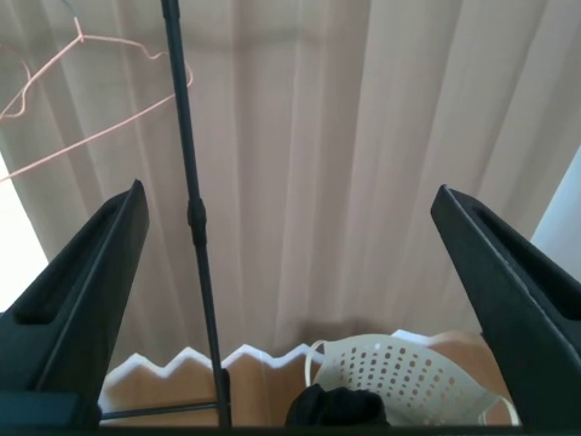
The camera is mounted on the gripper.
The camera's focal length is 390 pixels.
The z-distance from the camera to the spot at pixel (522, 116) is 971mm.
The actual distance between the spot at pixel (191, 253) and the spot at pixel (522, 116) is close to 891mm.
The depth of the spot at pixel (219, 50) is 758mm.
As far as I can tell, the spot at pixel (6, 144) is 781mm from the camera.
Along the camera's viewing axis, the spot at pixel (190, 68) is 756mm out.
The scene depth at the spot at pixel (191, 253) is 1071mm.
